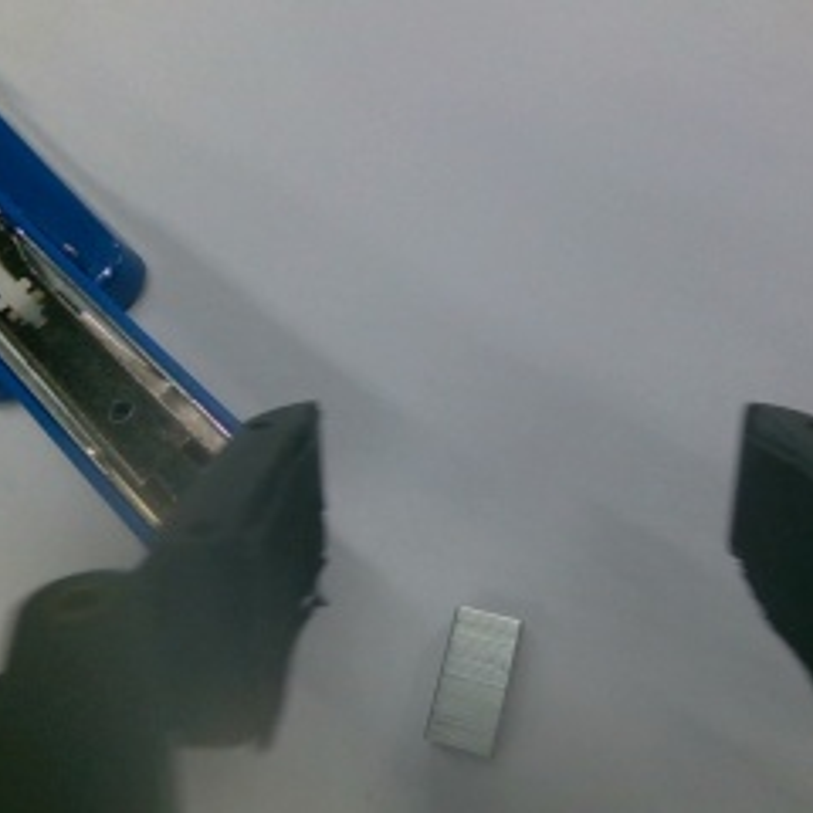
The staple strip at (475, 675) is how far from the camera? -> Around 0.138 metres.
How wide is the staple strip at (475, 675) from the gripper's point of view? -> My estimate is 0.013 metres.
